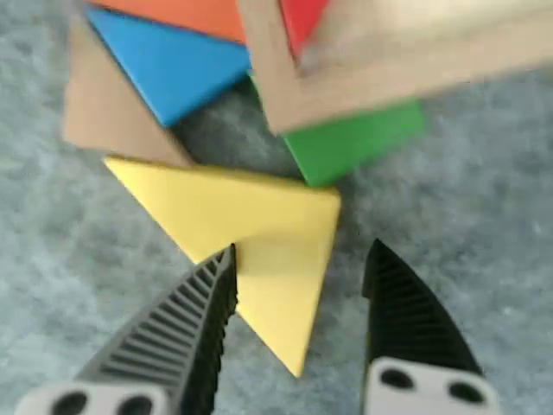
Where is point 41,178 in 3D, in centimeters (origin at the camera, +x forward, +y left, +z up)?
(12.2, 7.2, 0.9)

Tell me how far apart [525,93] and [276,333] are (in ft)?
0.347

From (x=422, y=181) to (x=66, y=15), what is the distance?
0.112 m

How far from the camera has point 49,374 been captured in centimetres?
15.0

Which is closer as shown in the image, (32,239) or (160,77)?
(160,77)

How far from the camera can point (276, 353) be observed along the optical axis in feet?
0.450

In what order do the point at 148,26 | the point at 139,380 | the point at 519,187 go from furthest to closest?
the point at 519,187, the point at 148,26, the point at 139,380

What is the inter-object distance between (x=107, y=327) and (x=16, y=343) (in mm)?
36

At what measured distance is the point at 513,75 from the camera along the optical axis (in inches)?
4.34

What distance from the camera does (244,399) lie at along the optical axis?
6.00 inches

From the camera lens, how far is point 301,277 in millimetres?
123

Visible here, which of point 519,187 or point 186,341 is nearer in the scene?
point 186,341

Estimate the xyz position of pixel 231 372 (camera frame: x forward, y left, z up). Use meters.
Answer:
(0.148, 0.017, -0.062)

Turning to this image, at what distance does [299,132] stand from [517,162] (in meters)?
0.069

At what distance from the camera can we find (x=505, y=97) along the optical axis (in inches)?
4.42

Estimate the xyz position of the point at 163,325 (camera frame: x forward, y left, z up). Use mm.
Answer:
(90, 26, -27)

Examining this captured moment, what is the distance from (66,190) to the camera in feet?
0.403

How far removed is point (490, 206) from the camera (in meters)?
0.124

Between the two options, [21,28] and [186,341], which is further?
[21,28]

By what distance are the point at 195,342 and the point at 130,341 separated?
14 millimetres

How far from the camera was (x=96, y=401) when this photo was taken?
0.222 ft

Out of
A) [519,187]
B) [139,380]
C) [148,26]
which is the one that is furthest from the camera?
[519,187]

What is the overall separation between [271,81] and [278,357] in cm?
10.0
